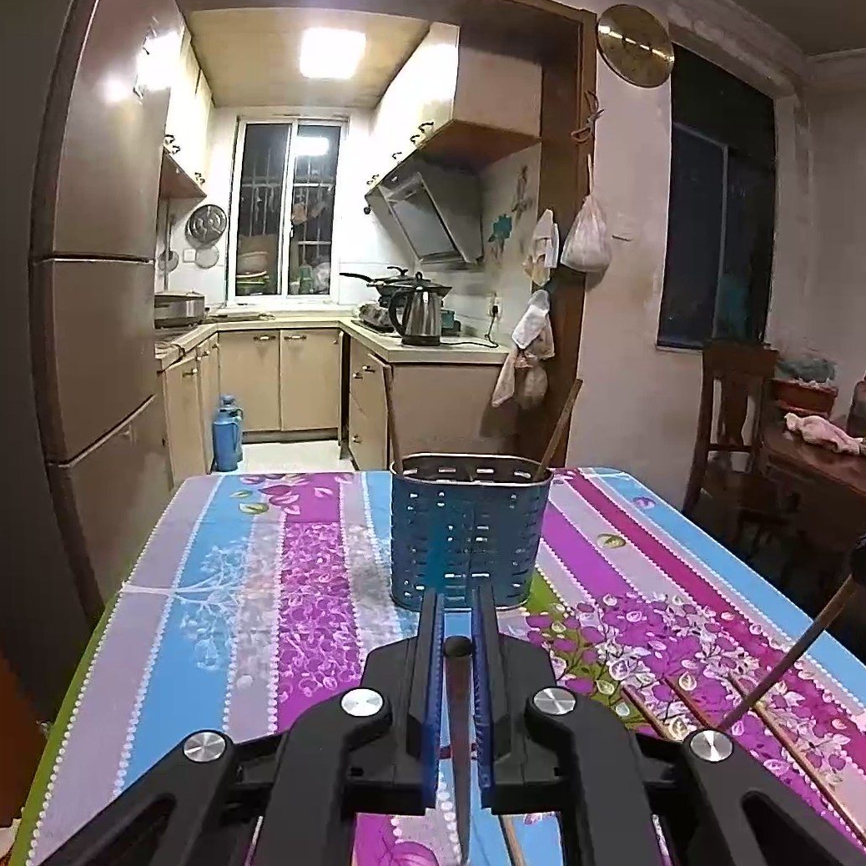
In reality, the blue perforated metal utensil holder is 14 centimeters wide.
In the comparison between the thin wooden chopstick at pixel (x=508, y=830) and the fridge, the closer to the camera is the thin wooden chopstick.
